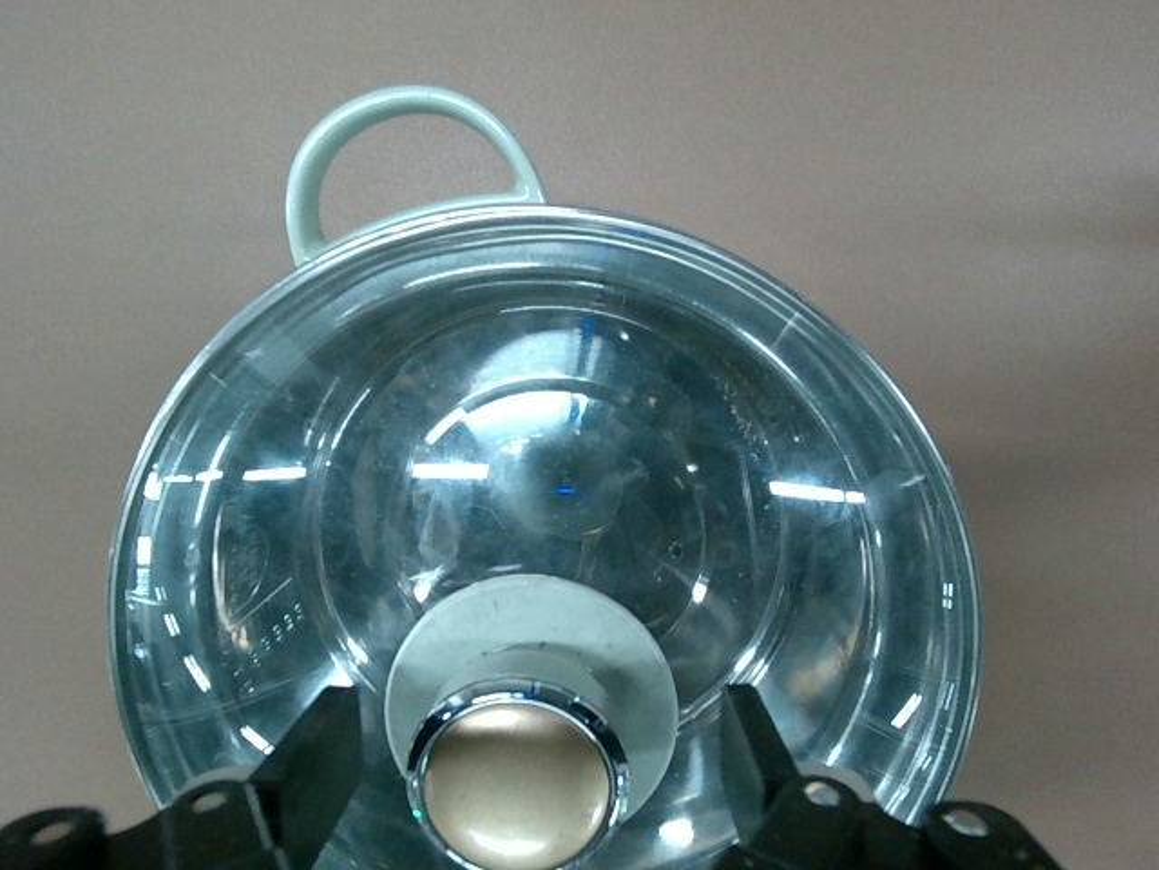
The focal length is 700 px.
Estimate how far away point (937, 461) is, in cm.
18.5
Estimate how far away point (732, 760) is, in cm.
13.7
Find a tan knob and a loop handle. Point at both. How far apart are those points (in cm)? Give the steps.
Tan knob: pixel (515, 791), depth ≈ 14.0 cm
Loop handle: pixel (411, 140), depth ≈ 30.0 cm
Gap across the image ≈ 20.8 cm
Depth gap = 30.0 - 14.0 = 16.0 cm
Total distance = sqrt(gap across the image^2 + depth gap^2) = sqrt(20.8^2 + 16.0^2) = 26.2 cm
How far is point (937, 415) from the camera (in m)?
0.321
